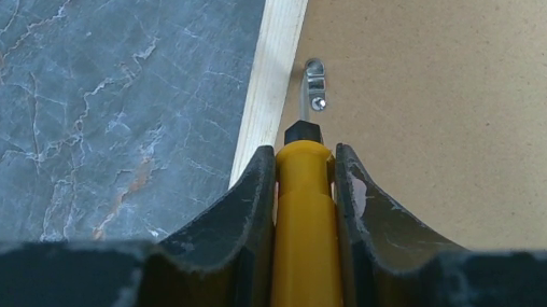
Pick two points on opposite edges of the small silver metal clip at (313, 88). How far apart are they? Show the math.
Actual size ≈ 2.2 cm
Endpoints: (313, 58), (313, 110)
Size in pixels = 110 − 58 = 52 px
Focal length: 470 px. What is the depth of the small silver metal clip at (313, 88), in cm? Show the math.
Depth = focal length × actual size / size in pixels = 470 × 2.2 / 52 = 19.9 cm
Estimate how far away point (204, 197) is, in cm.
23.4
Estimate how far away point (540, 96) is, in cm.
19.8
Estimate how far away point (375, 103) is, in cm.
20.8
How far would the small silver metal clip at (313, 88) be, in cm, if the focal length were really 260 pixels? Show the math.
Depth = focal length × actual size / size in pixels = 260 × 2.2 / 52 = 11.0 cm
